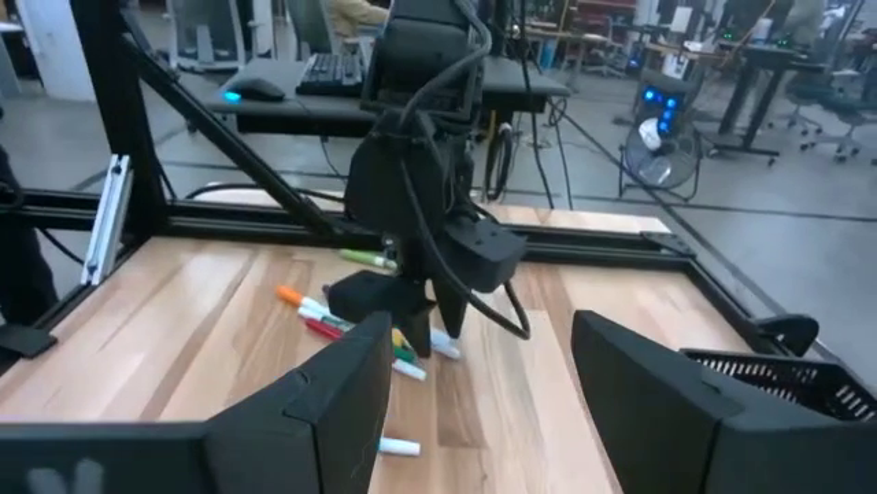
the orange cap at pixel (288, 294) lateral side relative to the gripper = left
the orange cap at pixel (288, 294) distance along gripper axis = 34 centimeters
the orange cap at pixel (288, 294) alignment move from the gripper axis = 18 centimeters left and 16 centimeters down
